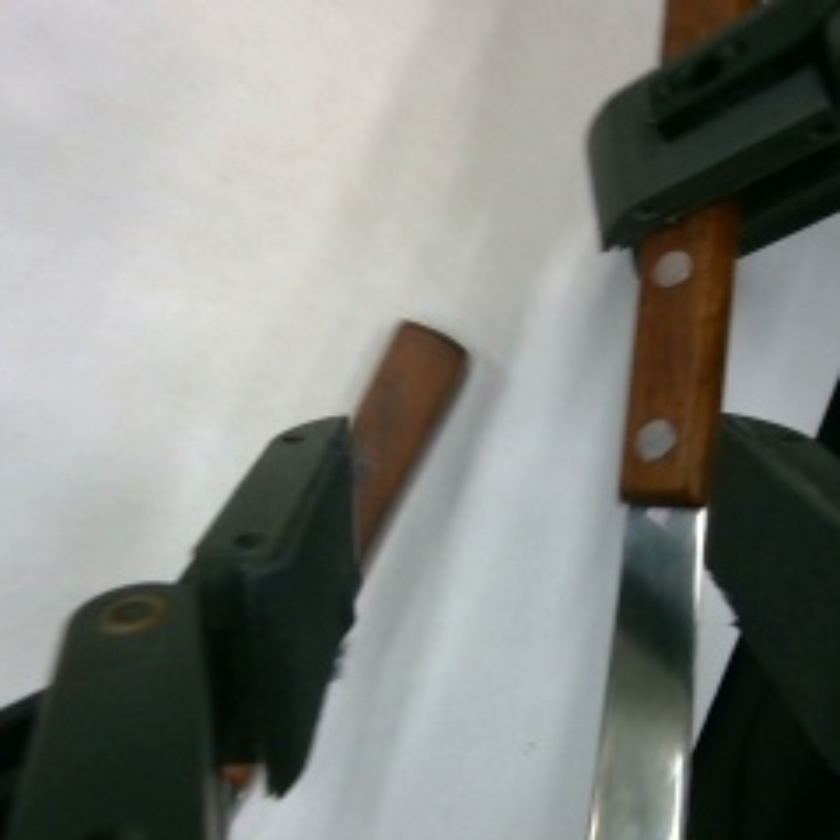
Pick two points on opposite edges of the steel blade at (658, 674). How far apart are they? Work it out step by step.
True span: about 1.0 cm
Endpoints: (609, 669), (692, 678)
Apparent span = sqrt((692 - 609)^2 + (678 - 669)^2) = 83 px
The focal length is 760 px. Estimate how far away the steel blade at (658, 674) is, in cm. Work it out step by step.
Depth = focal length * true span / apparent span = 760 * 1.0 / 83 = 9.2 cm
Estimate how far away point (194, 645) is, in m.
0.063
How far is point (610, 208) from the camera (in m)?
0.124
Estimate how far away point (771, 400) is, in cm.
17.5
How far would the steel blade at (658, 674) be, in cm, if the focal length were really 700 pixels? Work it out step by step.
Depth = focal length * true span / apparent span = 700 * 1.0 / 83 = 8.4 cm
